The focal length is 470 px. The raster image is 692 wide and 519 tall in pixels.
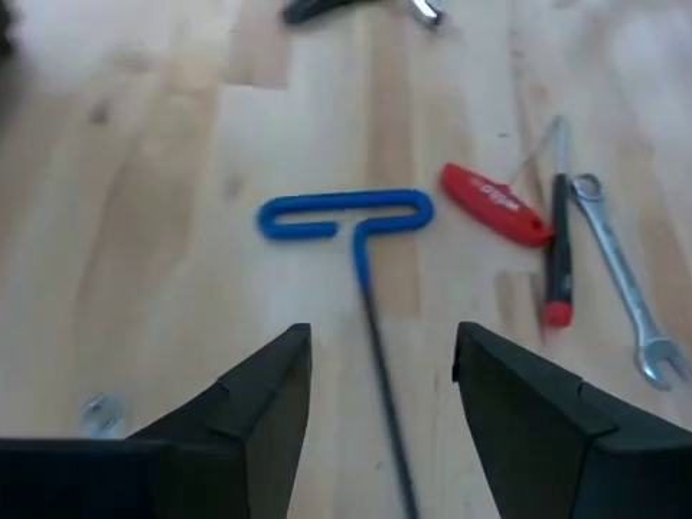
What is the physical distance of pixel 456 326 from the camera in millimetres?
252

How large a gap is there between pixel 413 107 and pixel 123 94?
191 mm

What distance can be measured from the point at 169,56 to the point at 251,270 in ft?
0.569

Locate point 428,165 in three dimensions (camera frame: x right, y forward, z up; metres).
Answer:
(0.054, 0.303, 0.061)

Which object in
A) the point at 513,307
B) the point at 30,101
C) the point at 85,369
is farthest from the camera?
the point at 30,101

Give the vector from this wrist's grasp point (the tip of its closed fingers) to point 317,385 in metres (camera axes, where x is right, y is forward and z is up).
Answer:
(-0.024, 0.119, -0.042)

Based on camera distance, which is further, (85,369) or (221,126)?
(221,126)

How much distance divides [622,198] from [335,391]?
233mm

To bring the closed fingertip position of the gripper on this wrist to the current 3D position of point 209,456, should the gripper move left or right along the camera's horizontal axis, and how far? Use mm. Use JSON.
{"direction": "left", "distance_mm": 24}

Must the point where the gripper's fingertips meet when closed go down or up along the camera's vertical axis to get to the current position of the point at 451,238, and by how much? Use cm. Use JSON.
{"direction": "up", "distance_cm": 3.2}

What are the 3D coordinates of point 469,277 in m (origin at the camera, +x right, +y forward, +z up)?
(0.071, 0.267, -0.010)

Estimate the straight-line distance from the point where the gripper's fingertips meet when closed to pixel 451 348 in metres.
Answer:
0.147

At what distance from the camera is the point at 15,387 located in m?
0.210

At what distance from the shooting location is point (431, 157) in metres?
0.306

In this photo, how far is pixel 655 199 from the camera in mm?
314

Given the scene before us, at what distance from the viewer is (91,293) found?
0.235 metres

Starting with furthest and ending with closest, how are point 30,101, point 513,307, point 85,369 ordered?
1. point 30,101
2. point 513,307
3. point 85,369

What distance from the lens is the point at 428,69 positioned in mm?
345

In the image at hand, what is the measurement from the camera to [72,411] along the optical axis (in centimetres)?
20.9

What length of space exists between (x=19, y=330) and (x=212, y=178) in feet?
0.413

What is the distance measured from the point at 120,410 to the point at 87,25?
269 mm

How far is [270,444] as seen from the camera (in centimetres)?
6.7

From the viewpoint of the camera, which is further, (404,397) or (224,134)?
(224,134)

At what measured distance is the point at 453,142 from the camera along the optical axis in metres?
0.315

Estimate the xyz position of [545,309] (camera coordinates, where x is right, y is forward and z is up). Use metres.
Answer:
(0.110, 0.256, -0.027)

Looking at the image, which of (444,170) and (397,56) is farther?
(397,56)

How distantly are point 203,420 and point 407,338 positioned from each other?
7.56 inches
